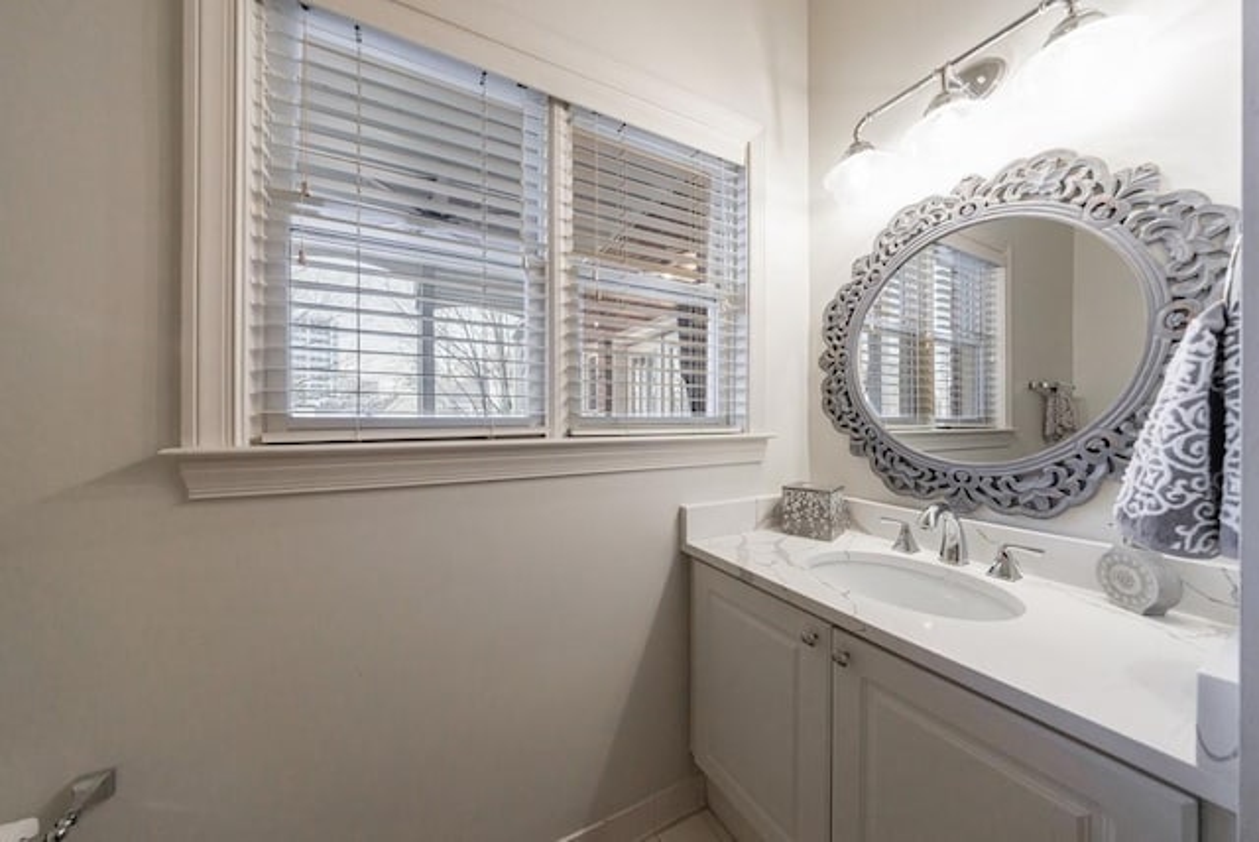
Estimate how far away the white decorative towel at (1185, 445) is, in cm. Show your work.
Edge pixels: (1211, 304), (1209, 558)
Actual size ~ 26.8 cm
Size in the image = sqrt((1211 - 1209)**2 + (558 - 304)**2) = 254 px
Focal length ~ 460 px
Depth = focal length * actual size / size in the image = 460 * 26.8 / 254 = 48.5 cm
